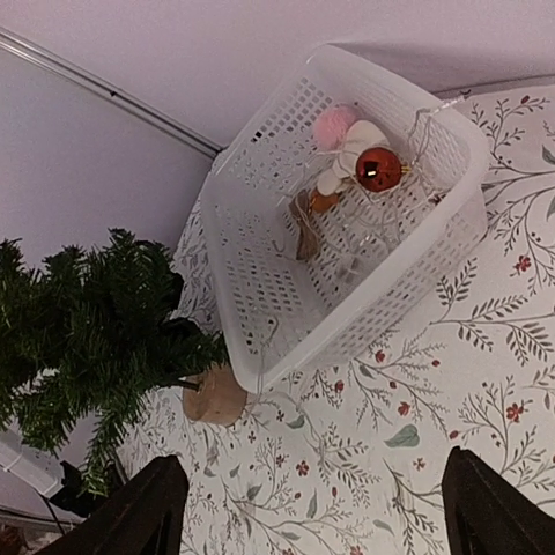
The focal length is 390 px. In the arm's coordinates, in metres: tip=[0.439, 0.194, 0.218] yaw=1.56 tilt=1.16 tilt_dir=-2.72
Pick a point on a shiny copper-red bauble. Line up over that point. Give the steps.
Shiny copper-red bauble: pixel (378, 164)
Spot straight below the gripper: (527, 460)
Error right in the image ≈ -0.059 m
Error up in the image ≈ 0.284 m
Image right, in the arm's axes = (cos(yaw), sin(yaw)) = (cos(1.56), sin(1.56)) = (0.011, 1.000)
Image up, in the arm's axes = (-sin(yaw), cos(yaw)) = (-1.000, 0.011)
Move = error right · image right + error up · image up = -0.059 · (0.011, 1.000) + 0.284 · (-1.000, 0.011) = (-0.285, -0.056) m
Target = tip + move = (0.439, 0.194) + (-0.285, -0.056) = (0.154, 0.138) m
Length of the move = √((-0.285)² + (-0.056)²) = 0.290 m
Lined up before moving (within 0.02 m)? 0.290 ≥ 0.02, so no
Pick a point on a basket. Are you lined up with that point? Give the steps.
Basket: pixel (294, 315)
Spot straight below the gripper: (527, 460)
Error right in the image ≈ -0.196 m
Error up in the image ≈ 0.175 m
Image right, in the arm's axes = (cos(yaw), sin(yaw)) = (cos(1.56), sin(1.56)) = (0.011, 1.000)
Image up, in the arm's axes = (-sin(yaw), cos(yaw)) = (-1.000, 0.011)
Move = error right · image right + error up · image up = -0.196 · (0.011, 1.000) + 0.175 · (-1.000, 0.011) = (-0.177, -0.194) m
Target = tip + move = (0.439, 0.194) + (-0.177, -0.194) = (0.262, 0.000) m
Length of the move = √((-0.177)² + (-0.194)²) = 0.263 m
Lined up (within 0.02 m)? 0.263 ≥ 0.02, so no
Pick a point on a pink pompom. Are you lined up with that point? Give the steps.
Pink pompom: pixel (332, 126)
Spot straight below the gripper: (527, 460)
Error right in the image ≈ -0.109 m
Error up in the image ≈ 0.391 m
Image right, in the arm's axes = (cos(yaw), sin(yaw)) = (cos(1.56), sin(1.56)) = (0.011, 1.000)
Image up, in the arm's axes = (-sin(yaw), cos(yaw)) = (-1.000, 0.011)
Move = error right · image right + error up · image up = -0.109 · (0.011, 1.000) + 0.391 · (-1.000, 0.011) = (-0.392, -0.105) m
Target = tip + move = (0.439, 0.194) + (-0.392, -0.105) = (0.047, 0.089) m
Length of the move = √((-0.392)² + (-0.105)²) = 0.406 m
Lined up (within 0.02 m)? 0.406 ≥ 0.02, so no
